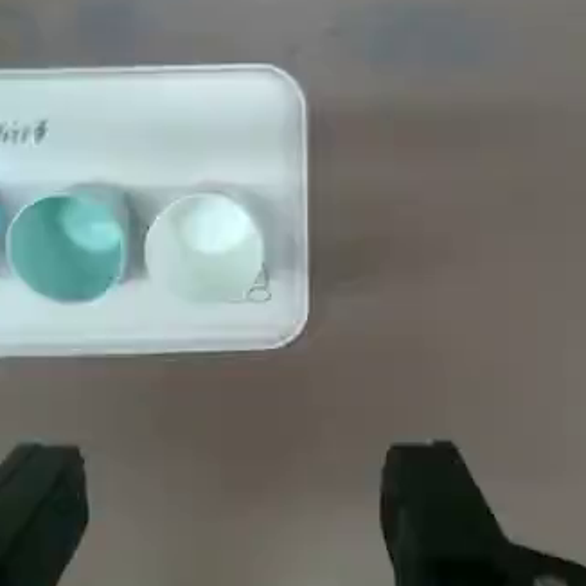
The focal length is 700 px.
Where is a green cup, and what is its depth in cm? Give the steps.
Pixel: (69, 238)
Opposite edges: (8, 243), (128, 243)
Apparent span = 128 − 8 = 120 px
Real span ≈ 8.3 cm
Distance from the camera = focal length × real span ÷ apparent span = 700 × 8.3 ÷ 120 = 48.4 cm
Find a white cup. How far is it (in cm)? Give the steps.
Pixel: (204, 247)
Opposite edges: (146, 246), (263, 246)
Apparent span = 263 − 146 = 117 px
Real span ≈ 8.9 cm
Distance from the camera = focal length × real span ÷ apparent span = 700 × 8.9 ÷ 117 = 53.2 cm
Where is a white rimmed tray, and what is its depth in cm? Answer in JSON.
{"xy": [160, 133], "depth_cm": 51.3}
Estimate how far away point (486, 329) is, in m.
0.565
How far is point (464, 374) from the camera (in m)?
0.576
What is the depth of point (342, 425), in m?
0.589
